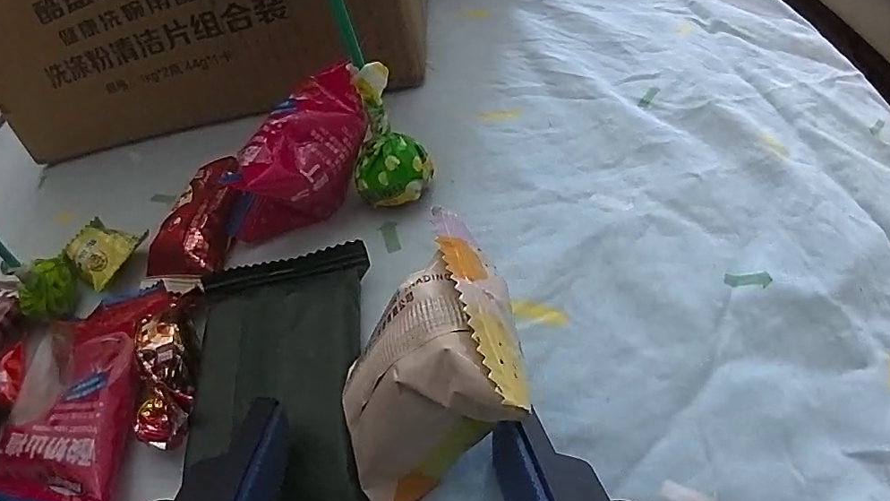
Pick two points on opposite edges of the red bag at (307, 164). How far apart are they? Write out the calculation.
Physical size ≈ 3.6 cm
Edges: (259, 127), (346, 193)
Size in pixels = √((346 - 259)² + (193 - 127)²) = 109 px
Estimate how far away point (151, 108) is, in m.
0.245
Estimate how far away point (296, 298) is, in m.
0.155
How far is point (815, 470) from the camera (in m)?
0.095
